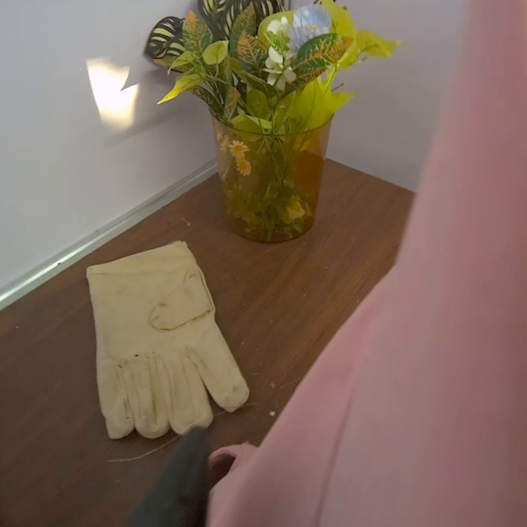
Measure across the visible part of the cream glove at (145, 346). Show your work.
Real size ≈ 12.7 cm
Endpoints: (97, 361), (216, 326)
Apparent size = √((216 - 97)² + (361 - 326)²) = 124 px
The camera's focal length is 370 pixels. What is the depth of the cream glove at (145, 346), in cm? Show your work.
Depth = focal length × real size / apparent size = 370 × 12.7 / 124 = 37.9 cm
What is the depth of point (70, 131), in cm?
45.6
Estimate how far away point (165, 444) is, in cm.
34.2
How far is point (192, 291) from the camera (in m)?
0.454
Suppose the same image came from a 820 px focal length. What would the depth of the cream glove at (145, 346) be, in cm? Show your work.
Depth = focal length × real size / apparent size = 820 × 12.7 / 124 = 84.0 cm
